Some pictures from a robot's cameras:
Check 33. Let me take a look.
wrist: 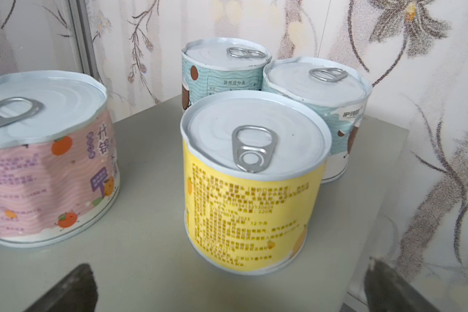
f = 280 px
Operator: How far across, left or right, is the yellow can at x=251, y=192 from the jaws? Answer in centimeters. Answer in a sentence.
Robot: The side-to-side move that centers the gripper on the yellow can at x=251, y=192 is 1.0cm right.
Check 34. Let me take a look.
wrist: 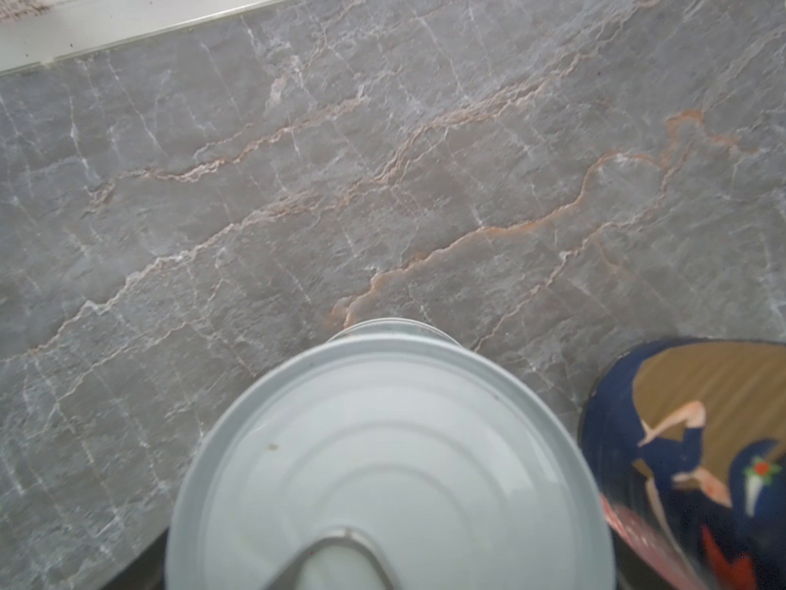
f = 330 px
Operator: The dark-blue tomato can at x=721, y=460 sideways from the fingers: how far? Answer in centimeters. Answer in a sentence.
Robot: The lateral move that lines the hand up with the dark-blue tomato can at x=721, y=460 is 7.3cm right.
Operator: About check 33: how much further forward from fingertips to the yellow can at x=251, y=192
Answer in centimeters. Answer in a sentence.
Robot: Counting only the direction the gripper points, the yellow can at x=251, y=192 is ahead of the jaw tips by 2.8cm.
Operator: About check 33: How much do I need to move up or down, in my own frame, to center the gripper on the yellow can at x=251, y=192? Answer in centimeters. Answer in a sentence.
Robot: In the wrist view, the vertical jog that puts the tool tip in line with the yellow can at x=251, y=192 is 1.2cm up.
